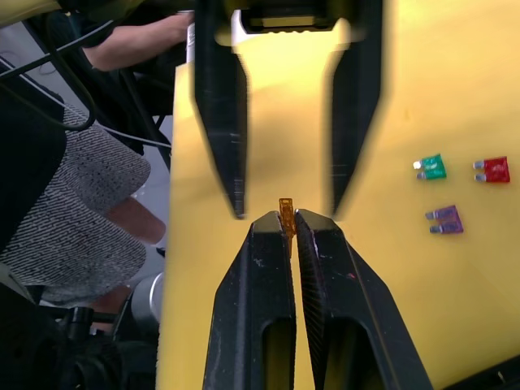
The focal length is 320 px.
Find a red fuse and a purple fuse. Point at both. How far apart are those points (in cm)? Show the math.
Red fuse: pixel (496, 168), depth ~ 20.9 cm
Purple fuse: pixel (447, 215), depth ~ 20.3 cm
Gap in the image plane ~ 4.8 cm
Depth gap = 20.9 - 20.3 = 0.6 cm
Distance = sqrt(gap in the image plane**2 + depth gap**2) = sqrt(4.8**2 + 0.6**2) = 4.8 cm
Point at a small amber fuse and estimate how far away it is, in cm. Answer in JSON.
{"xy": [286, 202], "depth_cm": 10.3}
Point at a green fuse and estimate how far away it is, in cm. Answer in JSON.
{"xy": [432, 166], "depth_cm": 22.5}
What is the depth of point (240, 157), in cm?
10.2
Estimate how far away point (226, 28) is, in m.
0.105
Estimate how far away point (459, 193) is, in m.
0.217
